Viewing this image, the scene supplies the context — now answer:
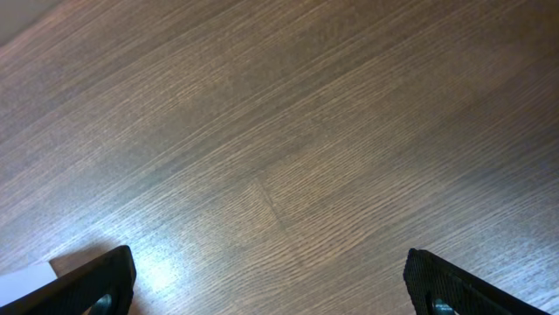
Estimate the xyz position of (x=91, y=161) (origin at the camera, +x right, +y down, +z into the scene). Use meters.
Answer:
(-0.197, 0.005, 0.298)

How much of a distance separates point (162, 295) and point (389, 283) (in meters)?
0.217

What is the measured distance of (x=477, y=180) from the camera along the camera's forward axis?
0.254m

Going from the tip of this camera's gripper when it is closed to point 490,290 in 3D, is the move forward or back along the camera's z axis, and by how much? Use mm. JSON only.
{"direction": "back", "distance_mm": 30}

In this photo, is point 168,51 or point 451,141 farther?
point 168,51

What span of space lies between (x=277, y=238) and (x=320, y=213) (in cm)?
4.7

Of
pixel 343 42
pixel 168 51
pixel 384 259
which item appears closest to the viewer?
pixel 384 259

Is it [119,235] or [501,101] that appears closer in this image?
[501,101]

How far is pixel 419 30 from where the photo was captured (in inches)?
10.72

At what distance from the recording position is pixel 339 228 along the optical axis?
26.3cm

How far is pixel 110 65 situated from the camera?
12.03 inches

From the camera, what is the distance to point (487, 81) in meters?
0.261

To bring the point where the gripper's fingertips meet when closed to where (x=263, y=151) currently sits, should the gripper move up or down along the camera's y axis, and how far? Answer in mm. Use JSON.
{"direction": "up", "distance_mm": 39}

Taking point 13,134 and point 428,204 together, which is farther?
point 13,134

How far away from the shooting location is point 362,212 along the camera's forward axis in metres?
0.262

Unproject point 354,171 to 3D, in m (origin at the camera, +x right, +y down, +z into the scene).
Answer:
(0.073, 0.014, 0.266)

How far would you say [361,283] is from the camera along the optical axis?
0.256m

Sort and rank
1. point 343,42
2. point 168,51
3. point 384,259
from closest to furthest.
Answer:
point 384,259
point 343,42
point 168,51

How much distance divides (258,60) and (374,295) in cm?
24.8

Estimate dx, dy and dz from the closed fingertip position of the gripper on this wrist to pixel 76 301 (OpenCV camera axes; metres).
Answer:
(-0.048, 0.000, -0.028)

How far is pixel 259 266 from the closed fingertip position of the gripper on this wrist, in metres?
0.187

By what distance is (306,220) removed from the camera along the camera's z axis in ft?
0.877

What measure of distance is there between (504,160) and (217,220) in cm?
27.1

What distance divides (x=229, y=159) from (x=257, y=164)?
28 mm

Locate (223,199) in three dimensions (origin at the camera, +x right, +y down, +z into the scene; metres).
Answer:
(-0.053, 0.043, 0.278)

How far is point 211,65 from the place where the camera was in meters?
0.293

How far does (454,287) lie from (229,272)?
0.233 m
